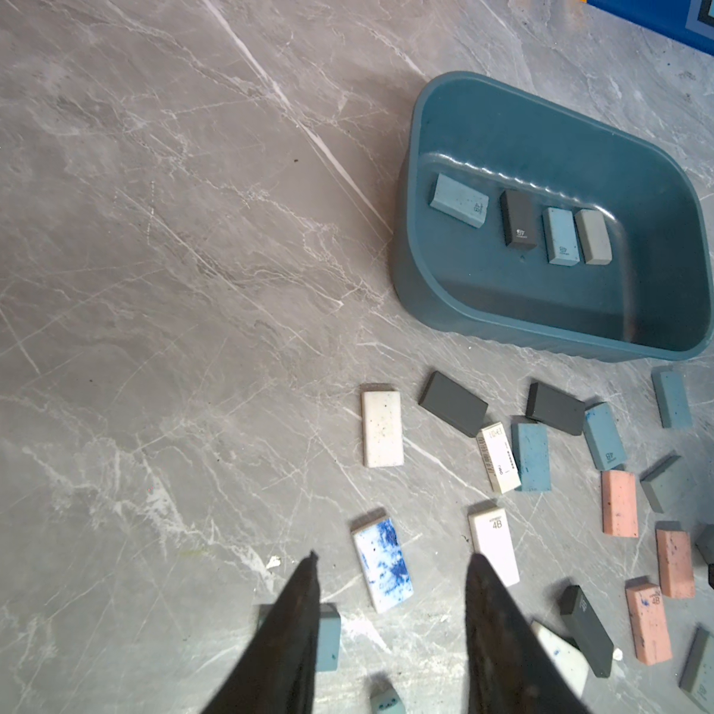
I need to know whether the pale blue rectangular rubber eraser at <557, 219> is less than 0.2m from the hand's fingertips.
a: No
b: Yes
Answer:
a
How big is the sideways gap from the hand to the light blue eraser at <676, 417>, and which way?
a: right by 0.236m
b: left by 0.236m
Answer:
a
Find the left/right offset of the dark teal tub at <632, 308> relative to the tips of the gripper.
a: right by 0.207m
b: left by 0.207m
Answer:
a
